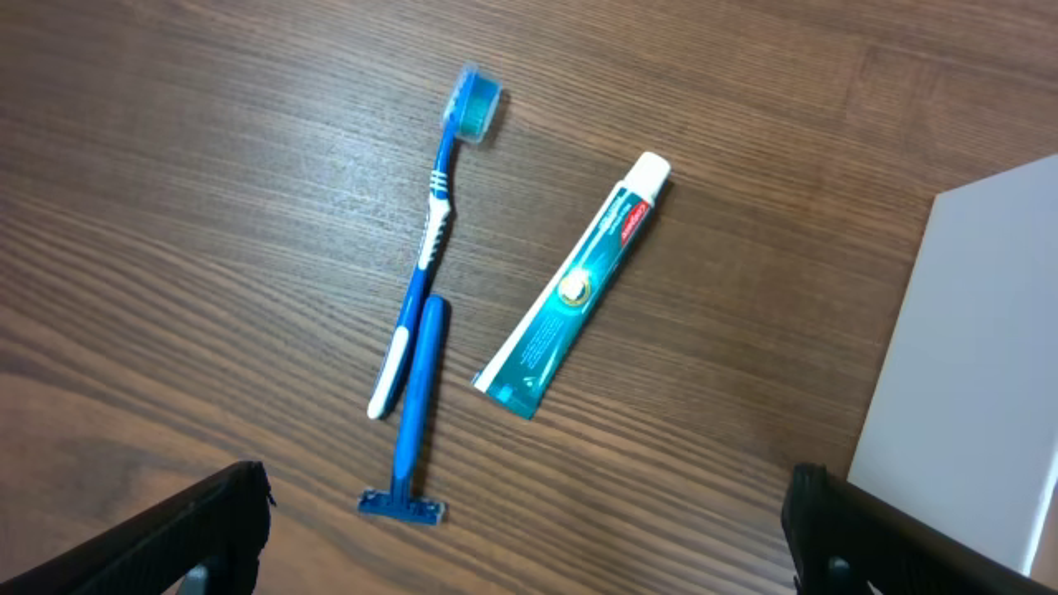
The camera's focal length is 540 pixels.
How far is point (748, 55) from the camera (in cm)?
27.8
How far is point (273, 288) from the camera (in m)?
0.28
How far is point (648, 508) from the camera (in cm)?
26.7
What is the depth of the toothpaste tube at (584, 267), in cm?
26.5
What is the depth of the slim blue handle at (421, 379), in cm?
26.0
